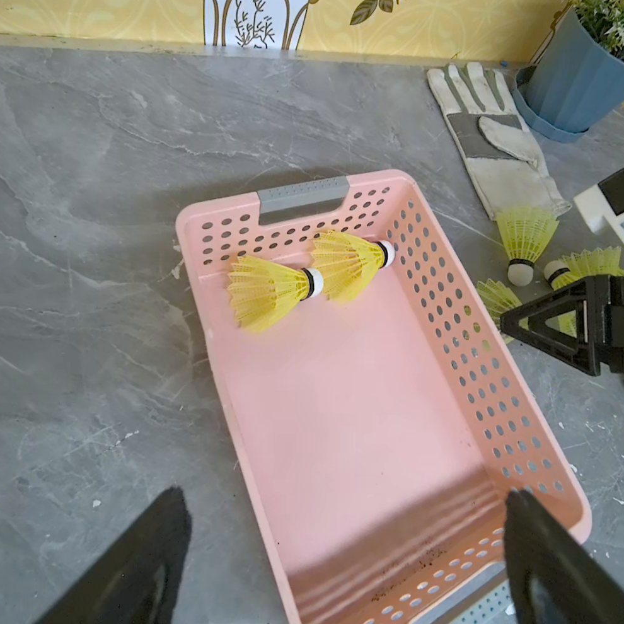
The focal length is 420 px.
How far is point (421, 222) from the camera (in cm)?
38.0
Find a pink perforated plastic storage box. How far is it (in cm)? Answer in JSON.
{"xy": [387, 423], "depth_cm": 35.9}
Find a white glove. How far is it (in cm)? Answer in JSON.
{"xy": [496, 145], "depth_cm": 56.4}
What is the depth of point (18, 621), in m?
0.247
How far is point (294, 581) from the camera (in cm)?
29.3
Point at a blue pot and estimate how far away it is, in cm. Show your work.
Location: (581, 82)
Edge pixels: (539, 59), (611, 110)
Apparent size = √((611 − 539)² + (110 − 59)²) = 88 px
Actual size ≈ 11.6 cm
Depth = focal length × actual size / apparent size = 420 × 11.6 / 88 = 55.4 cm
